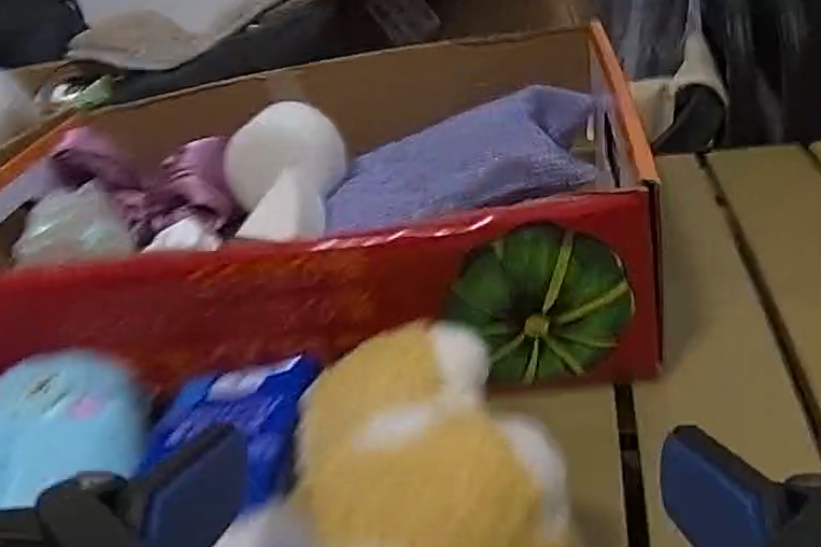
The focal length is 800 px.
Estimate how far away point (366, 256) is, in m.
0.240
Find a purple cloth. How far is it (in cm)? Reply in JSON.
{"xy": [506, 149], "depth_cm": 35.3}
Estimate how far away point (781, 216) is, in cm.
34.1
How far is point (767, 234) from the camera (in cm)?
32.8
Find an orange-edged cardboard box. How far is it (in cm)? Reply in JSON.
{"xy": [553, 280], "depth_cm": 23.9}
